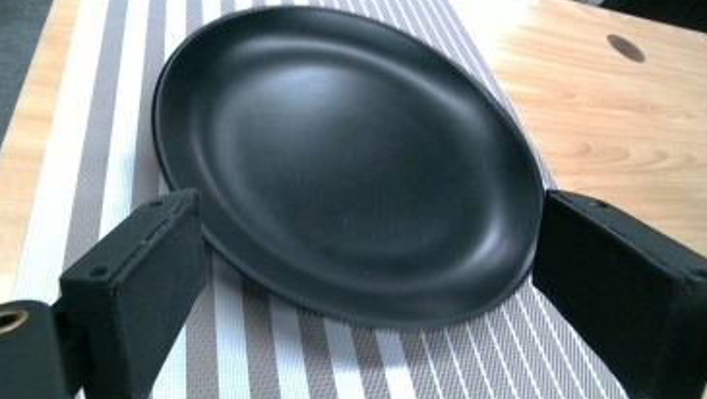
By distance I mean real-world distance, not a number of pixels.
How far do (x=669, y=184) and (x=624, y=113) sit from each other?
0.081 metres

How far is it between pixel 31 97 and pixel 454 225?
222mm

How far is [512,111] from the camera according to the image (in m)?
0.328

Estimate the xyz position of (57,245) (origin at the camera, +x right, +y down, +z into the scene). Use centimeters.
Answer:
(-11.8, 1.8, 16.1)

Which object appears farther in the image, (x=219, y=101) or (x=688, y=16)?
(x=688, y=16)

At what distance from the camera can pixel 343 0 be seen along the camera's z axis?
1.102ft

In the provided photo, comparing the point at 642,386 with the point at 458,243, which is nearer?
the point at 642,386

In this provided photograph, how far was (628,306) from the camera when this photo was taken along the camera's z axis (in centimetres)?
7.1

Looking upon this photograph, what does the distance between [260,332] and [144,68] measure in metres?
0.158

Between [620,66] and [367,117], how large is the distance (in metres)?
0.344

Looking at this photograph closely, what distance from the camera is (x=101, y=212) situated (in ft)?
0.570

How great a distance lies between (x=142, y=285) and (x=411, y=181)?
7.55 inches

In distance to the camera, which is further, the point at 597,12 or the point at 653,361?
the point at 597,12

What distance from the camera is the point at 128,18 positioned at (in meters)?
0.242

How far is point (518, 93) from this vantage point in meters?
0.347

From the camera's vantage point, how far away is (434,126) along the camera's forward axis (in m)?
0.272

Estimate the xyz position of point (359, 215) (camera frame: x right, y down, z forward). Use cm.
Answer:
(0.3, 0.8, 21.9)

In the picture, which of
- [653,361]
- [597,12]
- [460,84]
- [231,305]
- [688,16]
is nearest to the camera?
[653,361]

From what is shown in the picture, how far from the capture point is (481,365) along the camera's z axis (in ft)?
0.649

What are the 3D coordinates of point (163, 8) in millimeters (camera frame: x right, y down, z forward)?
(-121, -121, 257)

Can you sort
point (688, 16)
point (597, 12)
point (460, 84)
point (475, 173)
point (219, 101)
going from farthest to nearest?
point (688, 16) > point (597, 12) > point (460, 84) > point (475, 173) > point (219, 101)

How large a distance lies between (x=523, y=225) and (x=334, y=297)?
0.114 metres

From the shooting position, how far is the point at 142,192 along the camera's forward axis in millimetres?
185
